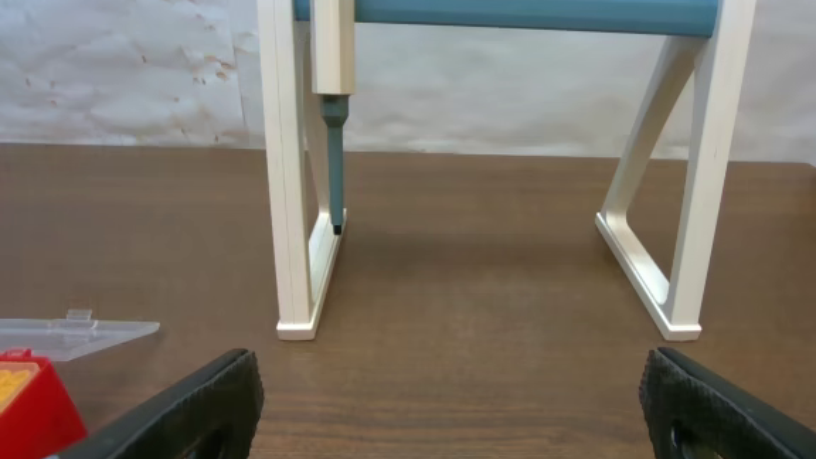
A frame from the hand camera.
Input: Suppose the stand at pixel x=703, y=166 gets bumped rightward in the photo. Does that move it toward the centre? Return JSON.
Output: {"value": "no"}
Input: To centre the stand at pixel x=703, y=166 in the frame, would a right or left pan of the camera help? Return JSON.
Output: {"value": "right"}
